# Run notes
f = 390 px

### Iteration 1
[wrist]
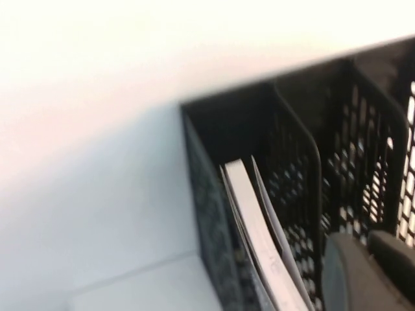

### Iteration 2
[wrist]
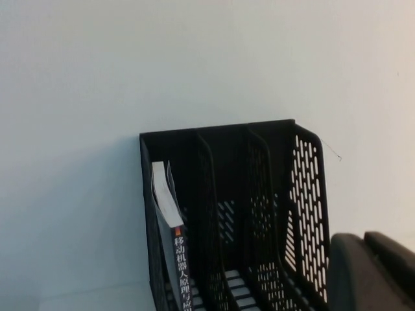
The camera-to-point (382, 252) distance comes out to 9.6 cm.
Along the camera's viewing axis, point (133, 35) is 55.0 cm out.
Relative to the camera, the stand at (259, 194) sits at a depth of 59.6 cm.
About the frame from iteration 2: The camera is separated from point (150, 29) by 55.3 cm.
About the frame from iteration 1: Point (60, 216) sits 44.8 cm from the camera.
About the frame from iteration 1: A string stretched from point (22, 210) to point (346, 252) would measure 39.8 cm.
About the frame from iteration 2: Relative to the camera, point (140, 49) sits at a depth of 55.8 cm.
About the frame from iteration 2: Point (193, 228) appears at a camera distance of 64.5 cm.
